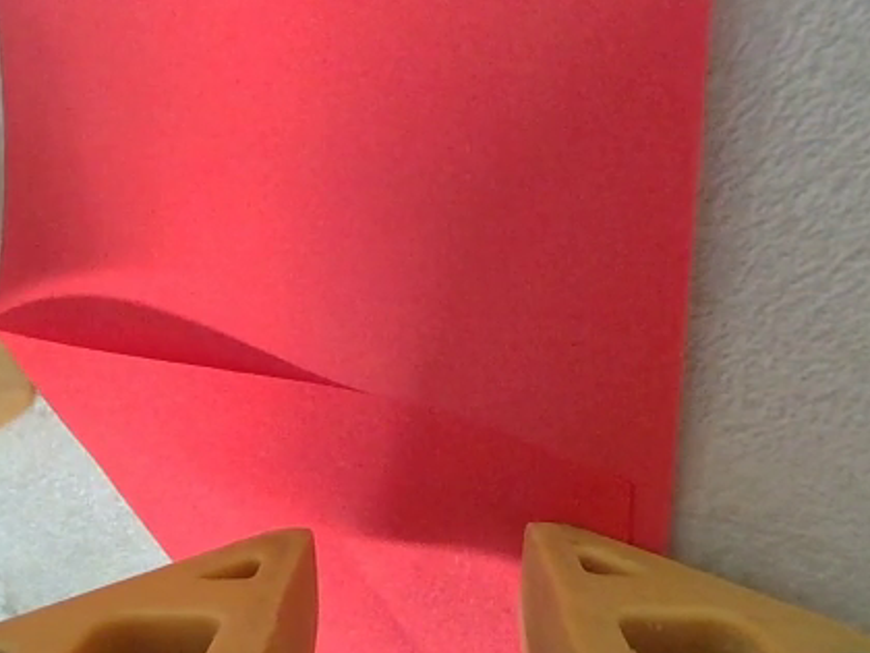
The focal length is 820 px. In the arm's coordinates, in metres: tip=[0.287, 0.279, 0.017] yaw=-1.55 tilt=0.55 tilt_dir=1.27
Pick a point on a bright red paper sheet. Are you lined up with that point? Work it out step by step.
Bright red paper sheet: at (351, 40)
Going straight down, the gripper lands at: (444, 540)
Error right in the picture ~ -0.011 m
Error up in the picture ~ 0.058 m
Picture right, in the arm's axes = (cos(yaw), sin(yaw)) = (cos(-1.55), sin(-1.55)) = (0.021, -1.000)
Picture up, in the arm's axes = (-sin(yaw), cos(yaw)) = (1.000, 0.021)
Move = error right * picture right + error up * picture up = -0.011 * (0.021, -1.000) + 0.058 * (1.000, 0.021) = (0.058, 0.012) m
Target = tip + move = (0.287, 0.279) + (0.058, 0.012) = (0.345, 0.291) m
Length of the move = sqrt(0.058**2 + 0.012**2) = 0.059 m
Lined up (within 0.02 m)? 0.059 >= 0.02, so no
